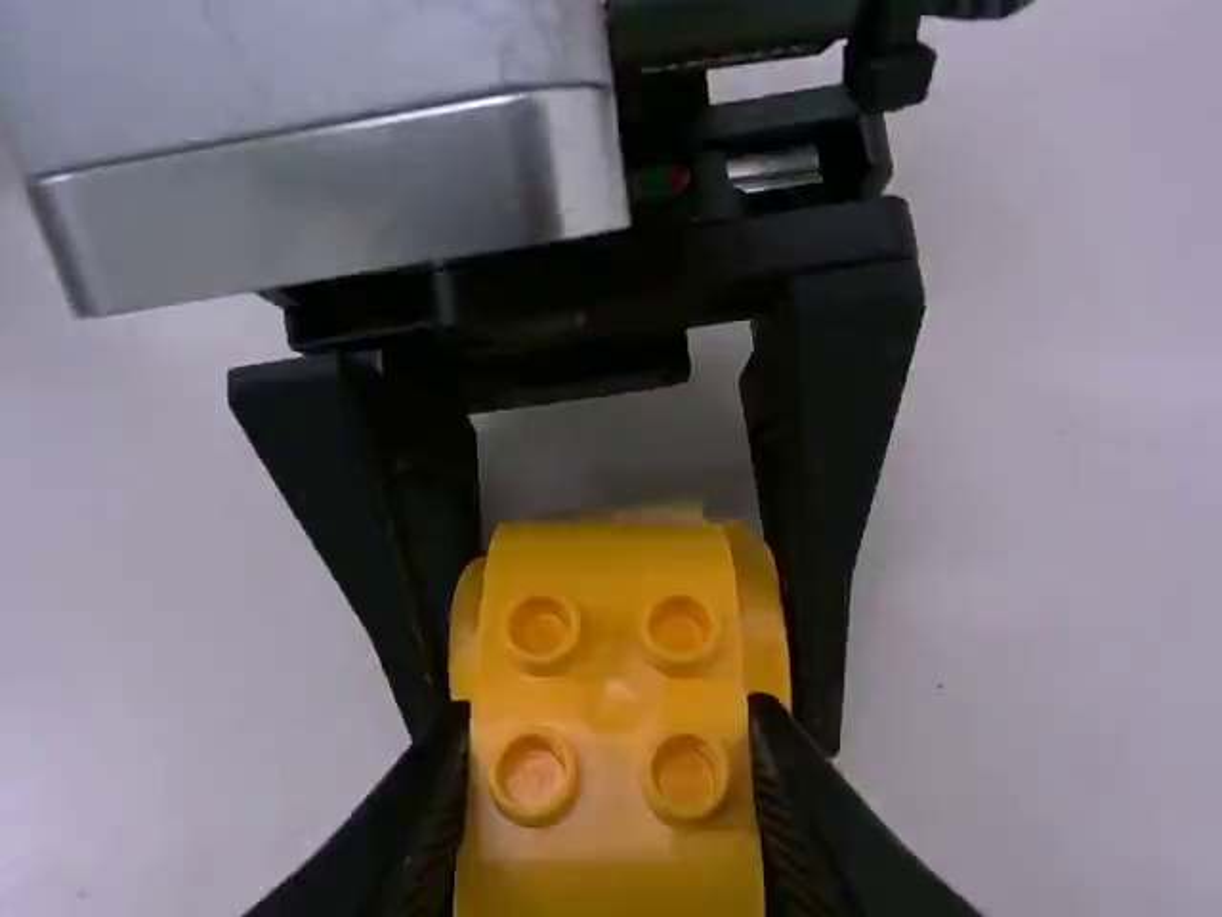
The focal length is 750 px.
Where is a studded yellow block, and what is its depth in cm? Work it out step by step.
Position in the image: (613, 644)
Opposite edges: (472, 716), (745, 716)
Size in the image = 745 - 472 = 273 px
Physical size ≈ 3.1 cm
Distance = focal length × physical size / size in the image = 750 × 3.1 / 273 = 8.5 cm
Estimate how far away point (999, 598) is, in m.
0.14
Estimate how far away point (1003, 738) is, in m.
0.13
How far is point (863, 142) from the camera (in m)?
0.11
